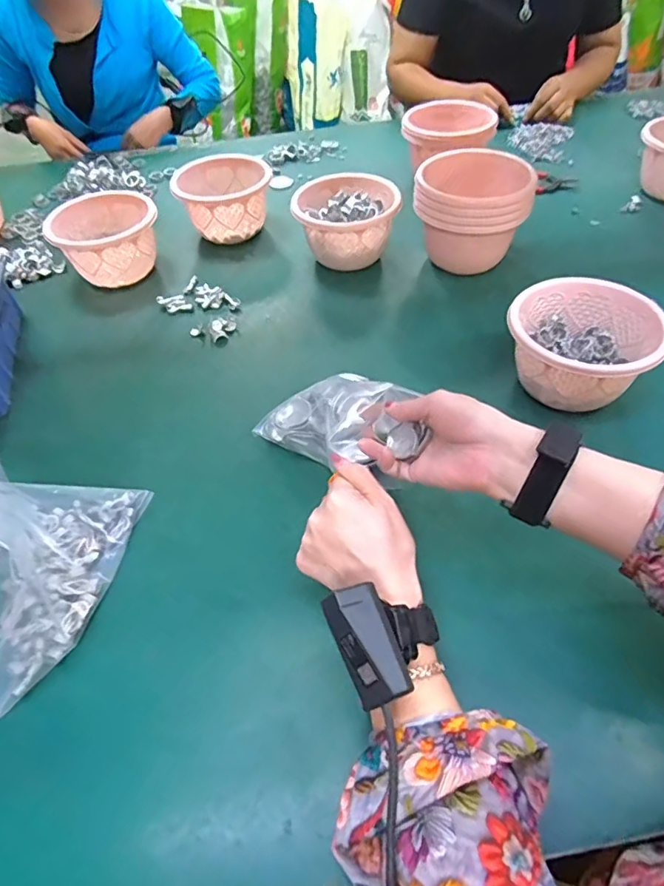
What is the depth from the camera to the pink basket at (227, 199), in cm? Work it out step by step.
Edge pixels: (169, 185), (269, 185)
Physical size across the line of sight: about 15.9 cm
Apparent size = 269 - 169 = 100 px
Focal length: about 520 px
Distance from the camera = focal length * physical size / apparent size = 520 * 15.9 / 100 = 82.7 cm
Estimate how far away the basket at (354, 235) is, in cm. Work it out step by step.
Edge pixels: (290, 205), (402, 205)
Physical size across the line of sight: about 16.5 cm
Apparent size = 402 - 290 = 112 px
Distance from the camera = focal length * physical size / apparent size = 520 * 16.5 / 112 = 76.6 cm
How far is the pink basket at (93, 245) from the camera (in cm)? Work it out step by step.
Edge pixels: (44, 237), (155, 237)
Physical size across the line of sight: about 16.2 cm
Apparent size = 155 - 44 = 111 px
Distance from the camera = focal length * physical size / apparent size = 520 * 16.2 / 111 = 75.9 cm
